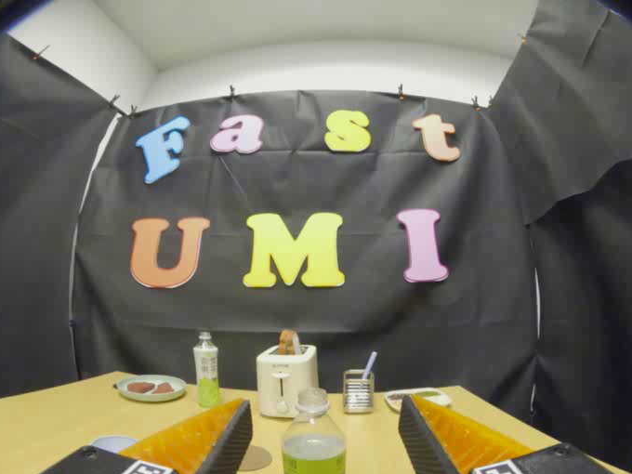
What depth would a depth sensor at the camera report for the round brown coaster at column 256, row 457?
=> The round brown coaster at column 256, row 457 sits about 0.33 meters away.
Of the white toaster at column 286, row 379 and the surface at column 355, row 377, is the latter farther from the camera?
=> yes
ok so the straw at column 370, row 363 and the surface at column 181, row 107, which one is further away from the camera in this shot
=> The surface at column 181, row 107 is farther.
